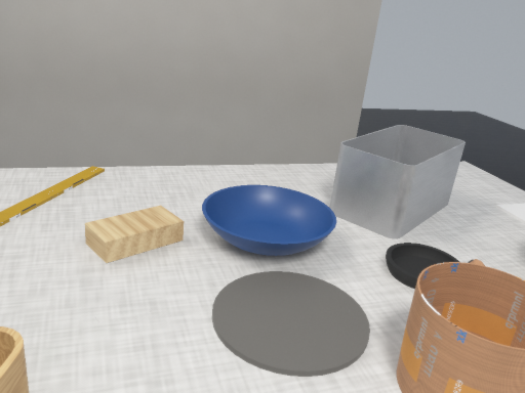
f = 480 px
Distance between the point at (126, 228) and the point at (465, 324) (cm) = 24.8
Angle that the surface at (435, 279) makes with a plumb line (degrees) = 0
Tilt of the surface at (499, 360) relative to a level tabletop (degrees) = 90
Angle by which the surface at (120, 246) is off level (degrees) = 90
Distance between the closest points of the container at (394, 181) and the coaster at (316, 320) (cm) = 11.4
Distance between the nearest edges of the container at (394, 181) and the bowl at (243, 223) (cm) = 3.5
